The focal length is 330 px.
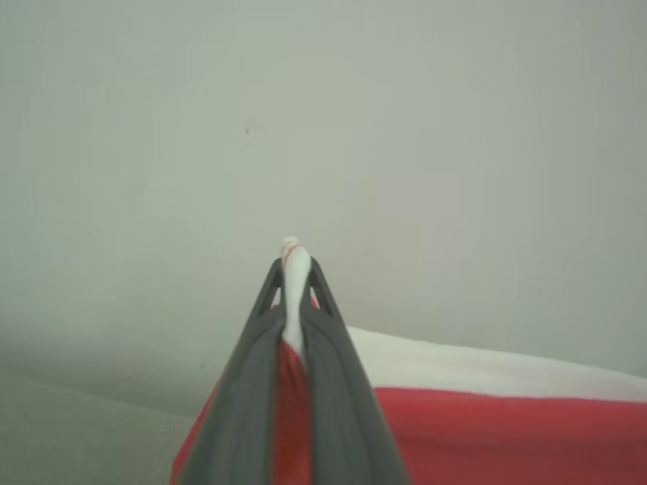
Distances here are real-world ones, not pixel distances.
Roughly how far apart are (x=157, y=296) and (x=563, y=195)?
19.24 inches

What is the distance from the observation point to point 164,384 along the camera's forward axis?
40.6 centimetres

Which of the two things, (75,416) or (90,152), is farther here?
(90,152)

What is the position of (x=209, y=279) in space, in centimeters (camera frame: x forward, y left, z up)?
(36.5, 13.1, -4.3)

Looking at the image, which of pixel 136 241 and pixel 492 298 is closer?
pixel 136 241

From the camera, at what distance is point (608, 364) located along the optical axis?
53.1 centimetres

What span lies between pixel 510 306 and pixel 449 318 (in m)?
0.08

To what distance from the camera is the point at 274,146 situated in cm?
32.7

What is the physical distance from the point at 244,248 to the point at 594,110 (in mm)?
417

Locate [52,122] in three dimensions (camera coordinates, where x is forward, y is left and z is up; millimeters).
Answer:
(278, 258, 114)

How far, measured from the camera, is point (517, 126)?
0.37 metres

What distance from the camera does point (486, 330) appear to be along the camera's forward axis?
1.512 ft

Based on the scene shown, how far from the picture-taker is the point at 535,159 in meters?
0.39

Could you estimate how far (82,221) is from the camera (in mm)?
316

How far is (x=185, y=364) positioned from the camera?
40.0 cm

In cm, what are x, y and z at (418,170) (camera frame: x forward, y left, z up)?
(36.5, -10.0, 7.7)

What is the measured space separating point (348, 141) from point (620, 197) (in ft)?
1.16

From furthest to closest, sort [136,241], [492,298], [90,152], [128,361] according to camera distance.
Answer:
[492,298]
[128,361]
[136,241]
[90,152]

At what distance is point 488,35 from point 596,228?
10.89 inches

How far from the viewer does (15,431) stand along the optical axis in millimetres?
210

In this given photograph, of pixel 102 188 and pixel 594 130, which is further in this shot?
pixel 594 130

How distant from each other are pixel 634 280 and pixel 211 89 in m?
0.59

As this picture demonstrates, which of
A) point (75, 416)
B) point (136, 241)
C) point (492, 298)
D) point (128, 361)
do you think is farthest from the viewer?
point (492, 298)
